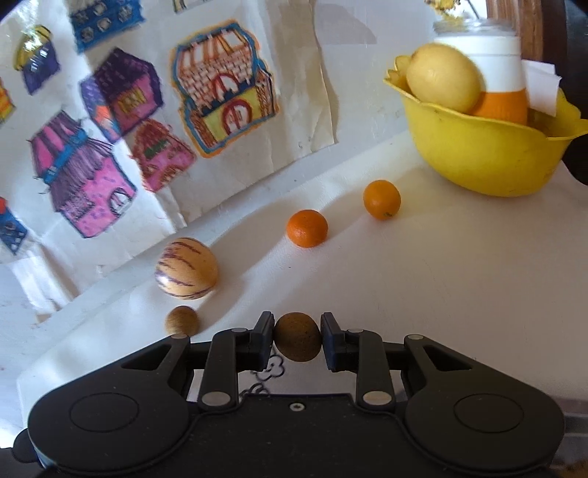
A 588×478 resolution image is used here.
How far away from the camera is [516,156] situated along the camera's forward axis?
0.149m

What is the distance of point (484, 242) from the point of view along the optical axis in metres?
0.190

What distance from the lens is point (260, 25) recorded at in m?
0.164

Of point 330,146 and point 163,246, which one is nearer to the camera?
point 163,246

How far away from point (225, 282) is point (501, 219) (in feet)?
0.842

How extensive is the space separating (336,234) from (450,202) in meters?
0.113

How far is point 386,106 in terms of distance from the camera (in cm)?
27.9

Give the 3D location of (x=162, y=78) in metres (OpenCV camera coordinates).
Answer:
(-0.101, -0.132, 0.157)

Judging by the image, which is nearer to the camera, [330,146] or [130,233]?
[130,233]

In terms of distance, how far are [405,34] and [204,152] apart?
26.2cm

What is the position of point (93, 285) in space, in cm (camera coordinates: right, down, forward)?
(-21.2, 3.3, 22.7)

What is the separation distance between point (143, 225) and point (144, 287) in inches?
2.73

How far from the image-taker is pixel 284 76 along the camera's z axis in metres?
0.205

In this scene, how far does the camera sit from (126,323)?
0.742ft

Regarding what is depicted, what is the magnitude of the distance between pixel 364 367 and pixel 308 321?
0.064 metres

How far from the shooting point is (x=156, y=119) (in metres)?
0.173

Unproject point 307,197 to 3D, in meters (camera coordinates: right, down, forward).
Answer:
(0.010, -0.056, 0.274)

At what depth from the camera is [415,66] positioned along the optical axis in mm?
146

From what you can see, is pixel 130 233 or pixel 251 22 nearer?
pixel 251 22

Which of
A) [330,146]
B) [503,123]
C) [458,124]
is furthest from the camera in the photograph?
[330,146]

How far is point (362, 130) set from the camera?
0.286m

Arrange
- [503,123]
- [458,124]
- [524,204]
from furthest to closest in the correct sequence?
[524,204] → [458,124] → [503,123]

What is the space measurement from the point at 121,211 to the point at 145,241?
0.038 metres
